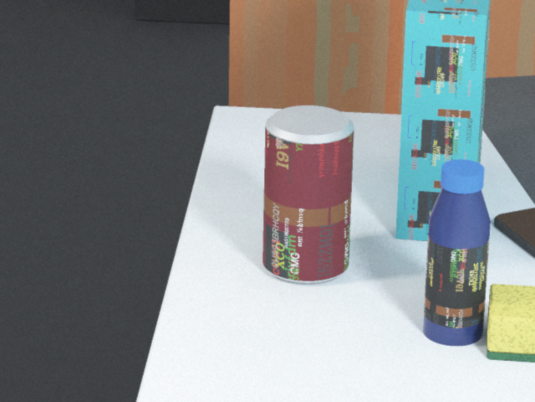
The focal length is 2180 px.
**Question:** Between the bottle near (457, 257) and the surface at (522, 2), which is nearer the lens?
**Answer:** The nearer to the camera, of the surface at (522, 2) and the bottle near (457, 257), is the bottle near (457, 257).

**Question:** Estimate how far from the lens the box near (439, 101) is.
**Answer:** Seen from the camera, the box near (439, 101) lies at a depth of 1.66 m.

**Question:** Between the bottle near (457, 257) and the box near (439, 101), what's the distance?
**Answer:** The distance from the bottle near (457, 257) to the box near (439, 101) is 0.18 m.

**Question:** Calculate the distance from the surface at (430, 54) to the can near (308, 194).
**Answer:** Measured point to point, the surface at (430, 54) and the can near (308, 194) are 0.15 m apart.

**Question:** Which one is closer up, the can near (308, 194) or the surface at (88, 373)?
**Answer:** Looking at the can near (308, 194) and the surface at (88, 373), what sits nearer the lens is the can near (308, 194).

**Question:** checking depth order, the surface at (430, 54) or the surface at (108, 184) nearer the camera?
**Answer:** In this photo, of the surface at (430, 54) and the surface at (108, 184), the one closer to the camera is the surface at (430, 54).

